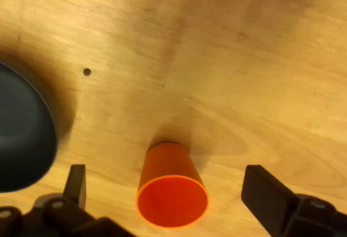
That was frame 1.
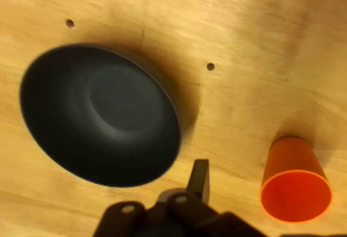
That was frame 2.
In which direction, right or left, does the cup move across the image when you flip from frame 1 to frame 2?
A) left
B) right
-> B
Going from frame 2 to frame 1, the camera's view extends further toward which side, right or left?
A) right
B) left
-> A
